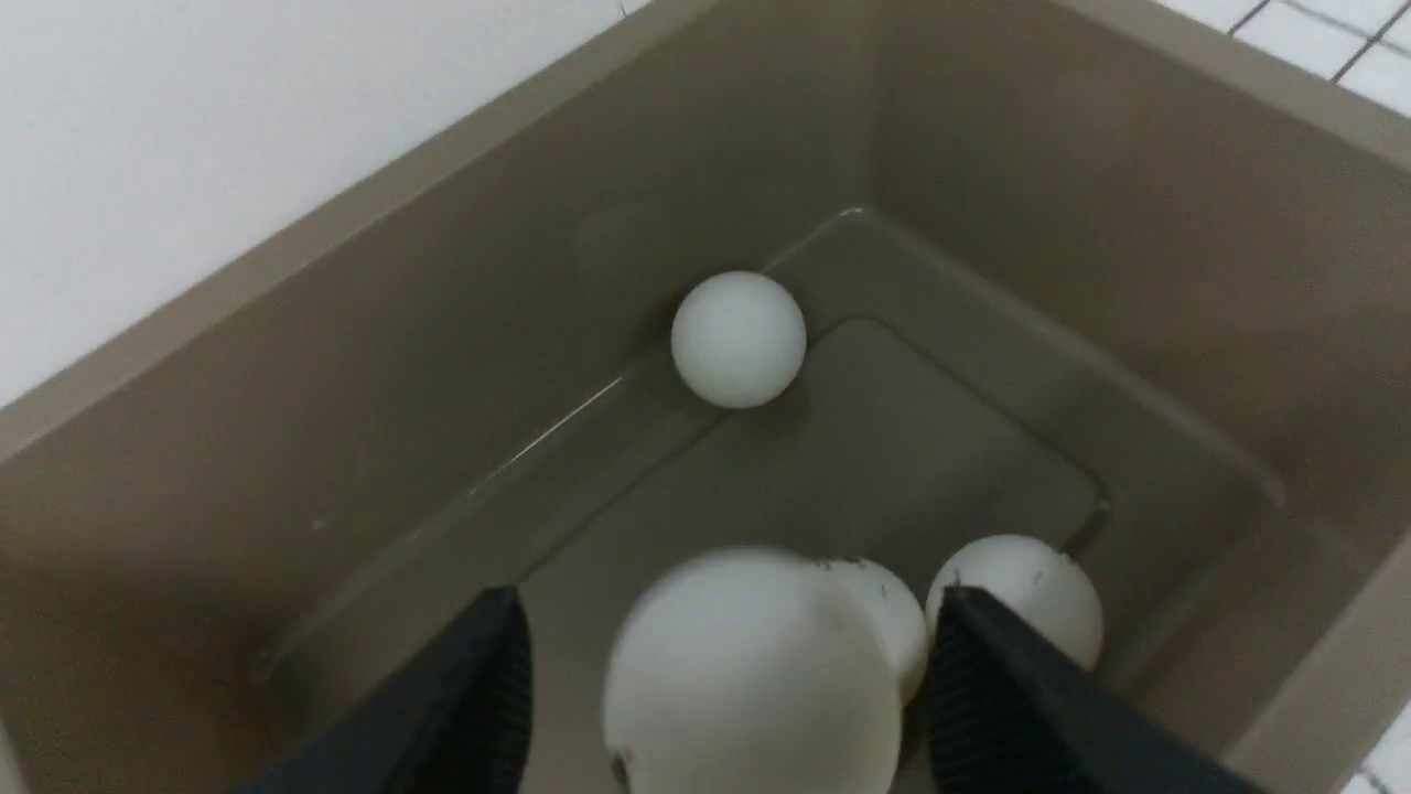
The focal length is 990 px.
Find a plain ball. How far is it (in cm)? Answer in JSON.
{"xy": [736, 329], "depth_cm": 28.3}
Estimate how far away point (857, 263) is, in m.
0.34
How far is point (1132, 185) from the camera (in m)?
0.27
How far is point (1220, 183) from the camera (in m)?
0.25
